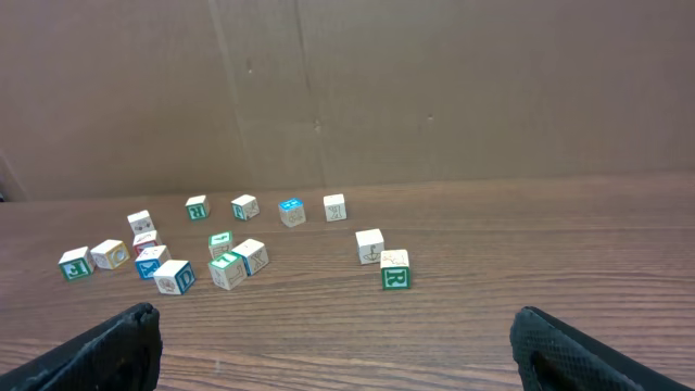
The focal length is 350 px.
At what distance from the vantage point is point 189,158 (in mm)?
701

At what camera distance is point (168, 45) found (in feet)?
1.995

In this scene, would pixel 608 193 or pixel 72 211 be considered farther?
pixel 72 211

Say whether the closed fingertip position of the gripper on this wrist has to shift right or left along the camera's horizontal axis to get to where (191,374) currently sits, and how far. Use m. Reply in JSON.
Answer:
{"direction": "left", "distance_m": 0.136}

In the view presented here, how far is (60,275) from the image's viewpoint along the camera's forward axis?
1.624 feet

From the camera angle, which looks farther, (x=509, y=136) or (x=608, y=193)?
(x=509, y=136)

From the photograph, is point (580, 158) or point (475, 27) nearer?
point (475, 27)

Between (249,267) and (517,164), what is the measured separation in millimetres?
457

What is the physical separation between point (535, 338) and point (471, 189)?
0.516m

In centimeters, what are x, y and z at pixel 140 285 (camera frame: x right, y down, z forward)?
(-26.1, 11.7, 44.9)

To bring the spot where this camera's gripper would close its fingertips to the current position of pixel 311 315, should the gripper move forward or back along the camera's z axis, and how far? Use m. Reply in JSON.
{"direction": "forward", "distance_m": 0.266}

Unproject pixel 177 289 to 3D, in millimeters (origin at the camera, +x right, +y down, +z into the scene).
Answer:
(-197, 113, 415)

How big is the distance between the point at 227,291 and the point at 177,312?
0.185ft

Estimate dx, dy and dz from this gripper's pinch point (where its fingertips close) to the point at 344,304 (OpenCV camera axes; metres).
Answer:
(0.001, 0.081, 0.274)

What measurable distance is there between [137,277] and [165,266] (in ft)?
0.246

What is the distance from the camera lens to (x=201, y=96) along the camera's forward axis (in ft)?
2.089

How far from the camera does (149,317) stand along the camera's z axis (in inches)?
3.45

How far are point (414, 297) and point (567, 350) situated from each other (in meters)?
0.302

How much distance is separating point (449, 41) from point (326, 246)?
353 mm

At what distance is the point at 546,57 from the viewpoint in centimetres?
51.4

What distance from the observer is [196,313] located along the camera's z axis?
38.6cm

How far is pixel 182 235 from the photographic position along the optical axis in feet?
1.838

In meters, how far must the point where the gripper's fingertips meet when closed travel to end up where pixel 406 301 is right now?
0.283

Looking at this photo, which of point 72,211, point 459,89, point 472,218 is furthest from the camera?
point 72,211

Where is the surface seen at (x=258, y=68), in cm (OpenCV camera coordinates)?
(-14.4, -21.1, 59.3)

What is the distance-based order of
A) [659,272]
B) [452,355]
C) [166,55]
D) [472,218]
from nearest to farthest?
[452,355]
[659,272]
[472,218]
[166,55]

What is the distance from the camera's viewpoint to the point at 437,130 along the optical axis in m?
0.586
